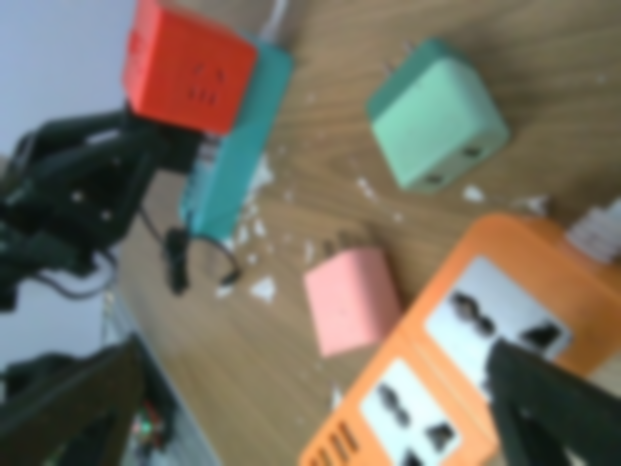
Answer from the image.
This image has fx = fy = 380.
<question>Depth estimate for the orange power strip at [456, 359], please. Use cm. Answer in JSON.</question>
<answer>{"answer_cm": 12.2}</answer>
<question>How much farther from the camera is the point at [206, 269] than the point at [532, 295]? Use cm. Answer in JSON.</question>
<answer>{"answer_cm": 25.8}</answer>
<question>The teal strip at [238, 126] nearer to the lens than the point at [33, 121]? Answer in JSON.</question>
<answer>{"answer": true}</answer>
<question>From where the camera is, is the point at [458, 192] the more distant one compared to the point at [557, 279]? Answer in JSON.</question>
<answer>{"answer": true}</answer>
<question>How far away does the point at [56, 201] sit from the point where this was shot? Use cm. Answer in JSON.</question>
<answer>{"answer_cm": 22.1}</answer>
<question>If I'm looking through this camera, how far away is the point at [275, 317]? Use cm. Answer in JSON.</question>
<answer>{"answer_cm": 26.4}</answer>
